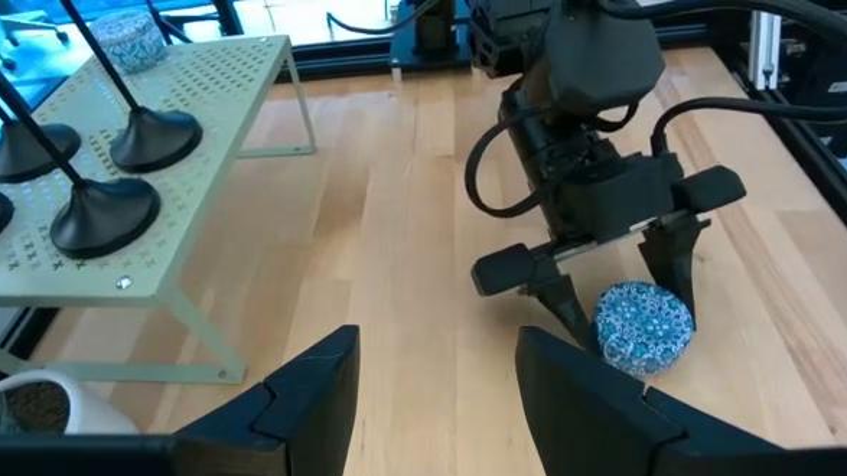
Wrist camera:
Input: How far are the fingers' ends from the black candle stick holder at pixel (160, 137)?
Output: 12.4 in
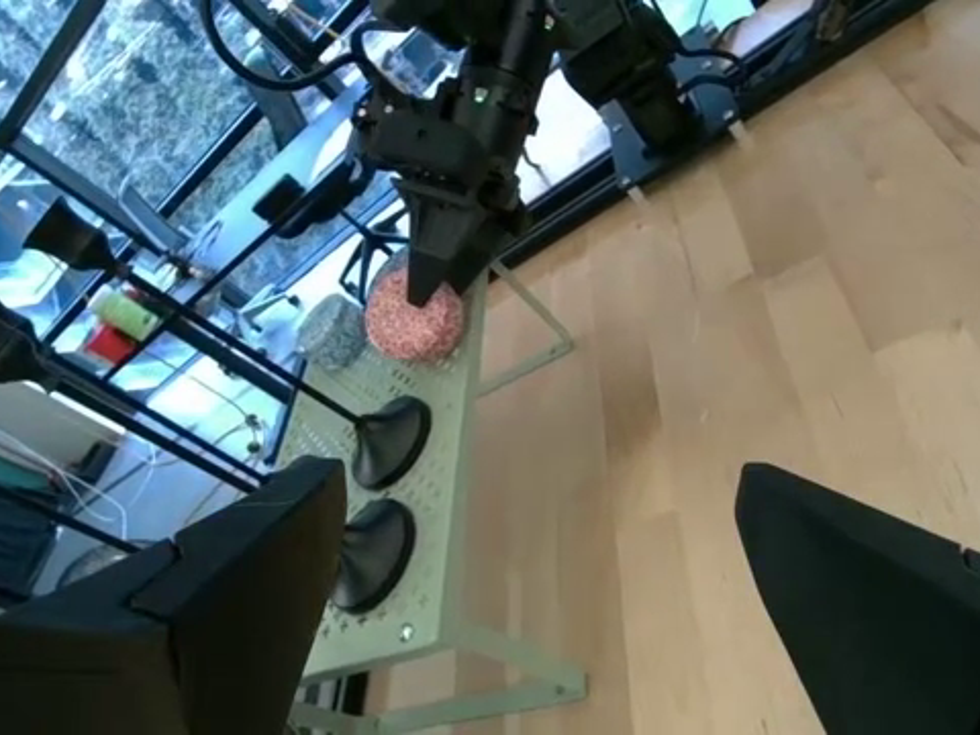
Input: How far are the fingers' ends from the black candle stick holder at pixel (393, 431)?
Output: 12.8 in
